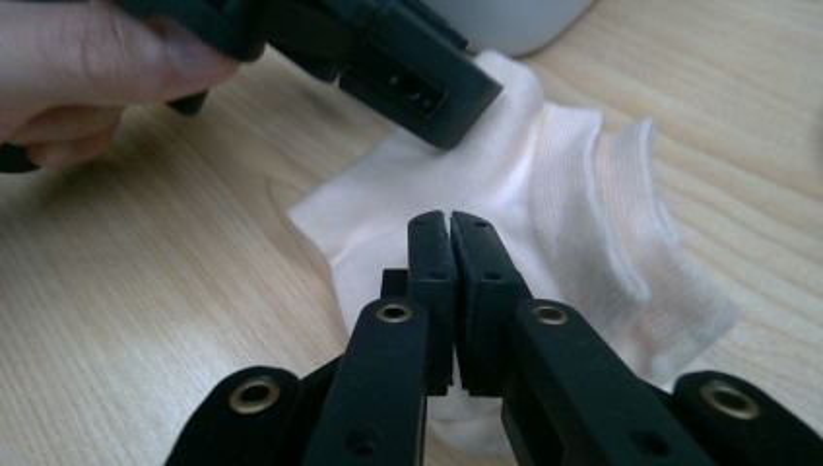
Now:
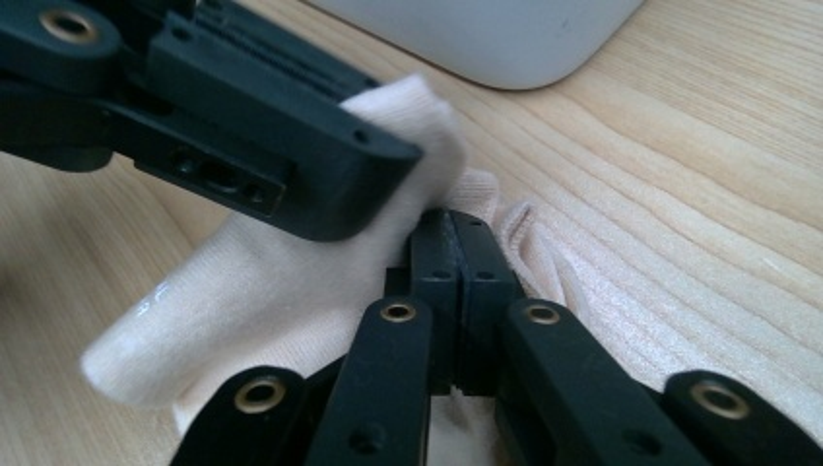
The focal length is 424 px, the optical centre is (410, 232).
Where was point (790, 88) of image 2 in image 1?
[715, 63]
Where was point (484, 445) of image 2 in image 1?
hidden
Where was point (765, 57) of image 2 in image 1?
[697, 40]
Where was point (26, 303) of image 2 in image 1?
[64, 222]
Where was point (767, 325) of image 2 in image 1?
[695, 228]
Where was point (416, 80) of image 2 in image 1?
moved
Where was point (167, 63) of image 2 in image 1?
moved
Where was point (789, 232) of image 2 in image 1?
[712, 164]
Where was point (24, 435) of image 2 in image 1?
[73, 324]
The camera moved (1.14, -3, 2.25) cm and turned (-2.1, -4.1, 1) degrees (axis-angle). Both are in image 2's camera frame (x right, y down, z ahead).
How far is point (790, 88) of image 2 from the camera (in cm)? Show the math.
Match in image 1: (715, 63)
Lens distortion: small
Corrected for the turn = (715, 63) rotated by (2.1, 4.1, -1) degrees = (766, 28)
Shift in y = 28 − 88 = -60 px
Pixels from centre = 28 − 232 = -204 px
Depth = (focal length × move down − pixels from centre × move ahead) ÷ shift = (424 × (-3) − (-204) × 2.25) ÷ (-60) = (-1272 − (-459)) ÷ (-60) = -813 ÷ (-60) = 13.6 cm
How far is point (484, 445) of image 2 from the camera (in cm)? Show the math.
Match in image 1: hidden, so can't triangulate
Depth ≈ 8.9 cm
